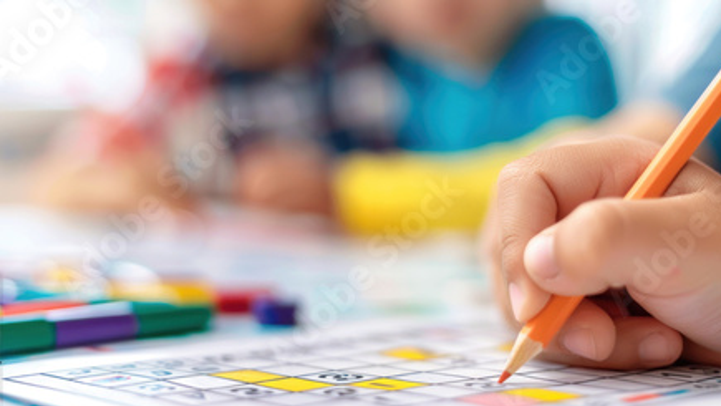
Quick one: the plaid shirt seen at (261, 101) or the blue shirt seen at (508, 90), which is farther out from the camera?
Options: the blue shirt | the plaid shirt
=> the plaid shirt
The plaid shirt seen at (261, 101) and the blue shirt seen at (508, 90): distance?
Options: 34 cm | 62 cm | 18 cm | 114 cm
=> 34 cm
